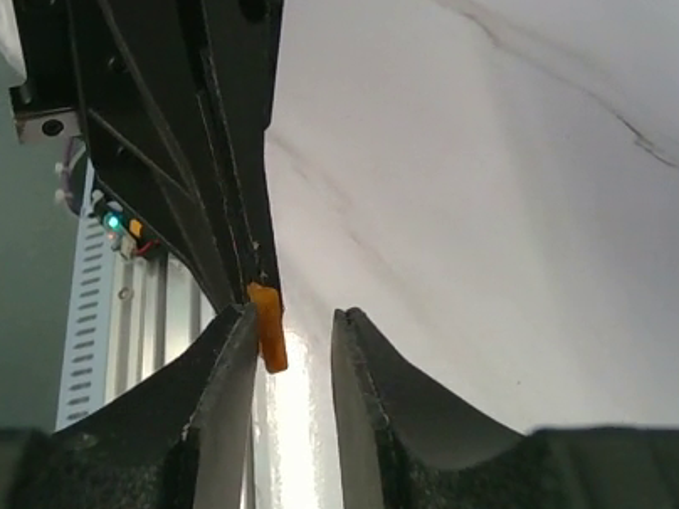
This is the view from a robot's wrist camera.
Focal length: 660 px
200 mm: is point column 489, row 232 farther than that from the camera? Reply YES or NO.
YES

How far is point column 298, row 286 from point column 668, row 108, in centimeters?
26.8 cm

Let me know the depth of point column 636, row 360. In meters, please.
0.366 m

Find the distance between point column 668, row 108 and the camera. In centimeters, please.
42.9 cm

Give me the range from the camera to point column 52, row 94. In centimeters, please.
19.2 cm

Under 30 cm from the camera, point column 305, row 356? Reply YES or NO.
NO

